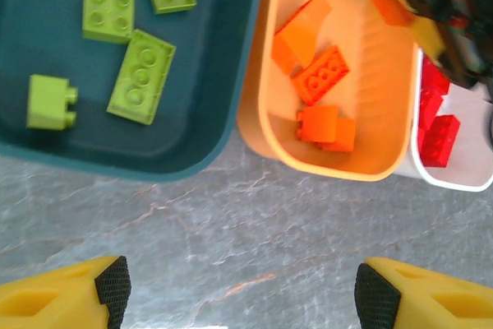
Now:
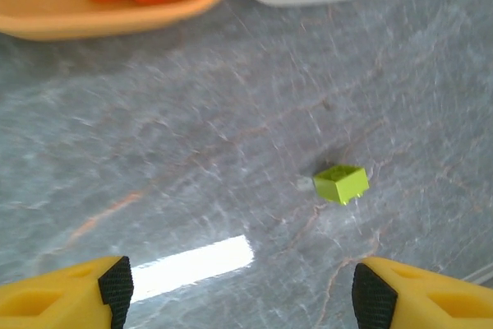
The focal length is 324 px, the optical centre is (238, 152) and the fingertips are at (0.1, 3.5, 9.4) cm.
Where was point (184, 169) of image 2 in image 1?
[304, 266]
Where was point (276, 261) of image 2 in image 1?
out of view
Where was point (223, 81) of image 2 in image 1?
[344, 211]
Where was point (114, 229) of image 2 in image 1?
[251, 297]
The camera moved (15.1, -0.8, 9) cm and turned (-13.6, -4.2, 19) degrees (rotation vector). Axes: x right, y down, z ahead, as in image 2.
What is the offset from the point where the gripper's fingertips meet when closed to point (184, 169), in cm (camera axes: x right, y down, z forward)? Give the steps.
In image 1: (304, 266)
Lens distortion: small
Corrected for the turn = (304, 266) rotated by (13.6, 4.2, -19) degrees = (346, 157)
Parallax in x = 346 - 184 = 162 px
Pixels from centre = 346 - 238 = 108 px
Depth = (focal length × move right - pixels from centre × move ahead) / parallax = (324 × 15.1 - 108 × 9) / 162 = (4892.4 - 972) / 162 = 3920.4 / 162 = 24.2 cm
Right of the camera = (x - centre x) × depth / focal length = (184 - 238) × 24.2 / 324 = -4.0 cm
Down from the camera = (y - centre y) × depth / focal length = (169 - 152) × 24.2 / 324 = 1.3 cm
Offset = (right, down, depth) - fingertips = (-4.0, 1.3, 24.2) - (0.1, 3.5, 9.4) = (-4.1, -2.2, 14.8) cm
Is that point where the fingertips would close? no
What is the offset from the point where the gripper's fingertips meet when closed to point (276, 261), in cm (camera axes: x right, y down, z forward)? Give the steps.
In image 1: out of view, so can't triangulate
Depth ≈ 27.7 cm
Right of the camera = (x - centre x) × depth / focal length = (276 - 238) × 27.7 / 324 = 3.2 cm
Down from the camera = (y - centre y) × depth / focal length = (261 - 152) × 27.7 / 324 = 9.3 cm
Offset = (right, down, depth) - fingertips = (3.2, 9.3, 27.7) - (0.1, 3.5, 9.4) = (3.1, 5.8, 18.3) cm
Is that point where the fingertips would close? no
